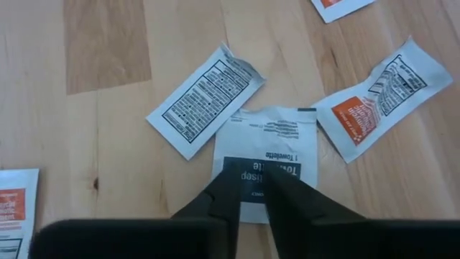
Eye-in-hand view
Measured across, the white antiseptic towelette packet at (216, 90) comes to 2.4 cm.
From one end to the other, the white antiseptic towelette packet at (216, 90) is roughly 4.6 cm.
The image puts the printed packet at (18, 180) at a depth of 9.4 cm.
